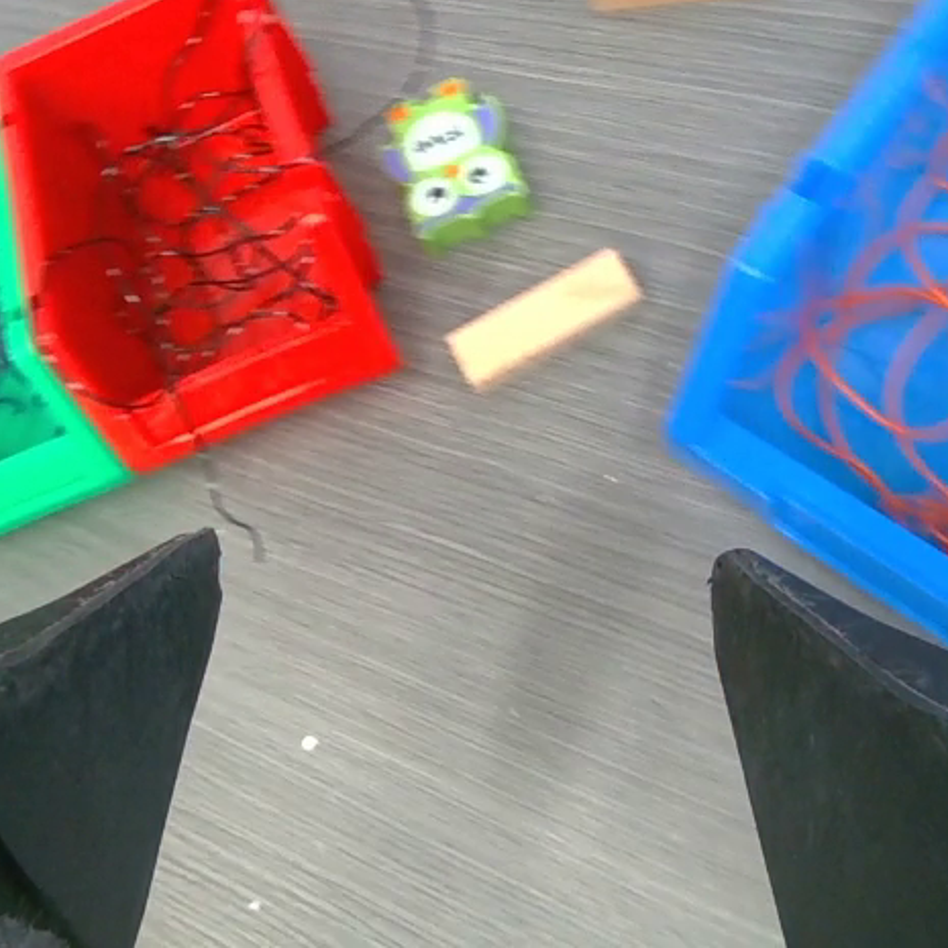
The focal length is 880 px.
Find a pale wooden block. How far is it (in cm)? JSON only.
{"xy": [543, 317], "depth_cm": 34.8}
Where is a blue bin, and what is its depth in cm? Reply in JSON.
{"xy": [873, 541], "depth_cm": 25.8}
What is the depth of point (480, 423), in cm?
35.9
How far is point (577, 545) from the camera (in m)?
0.34
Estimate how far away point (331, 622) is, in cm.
35.2
